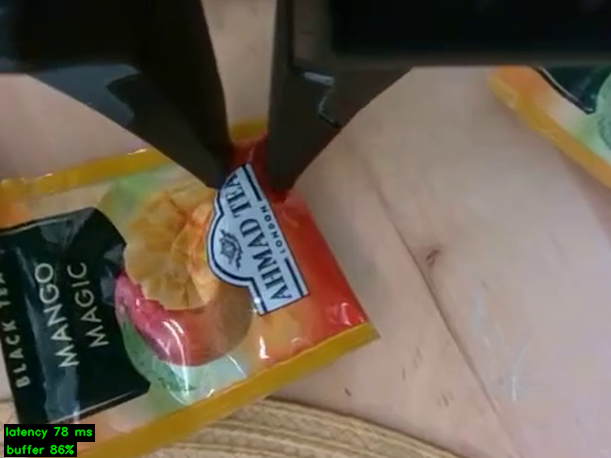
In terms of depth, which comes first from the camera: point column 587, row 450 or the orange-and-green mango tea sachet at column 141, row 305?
The orange-and-green mango tea sachet at column 141, row 305.

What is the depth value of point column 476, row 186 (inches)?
5.0 inches.

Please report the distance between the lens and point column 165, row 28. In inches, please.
2.7 inches.

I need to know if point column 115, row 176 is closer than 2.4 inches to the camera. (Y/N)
N.

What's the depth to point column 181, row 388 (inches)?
3.6 inches.

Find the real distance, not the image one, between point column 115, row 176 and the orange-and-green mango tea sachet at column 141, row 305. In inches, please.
1.1 inches.

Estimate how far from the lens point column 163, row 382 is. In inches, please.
3.6 inches.

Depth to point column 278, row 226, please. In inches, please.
3.9 inches.

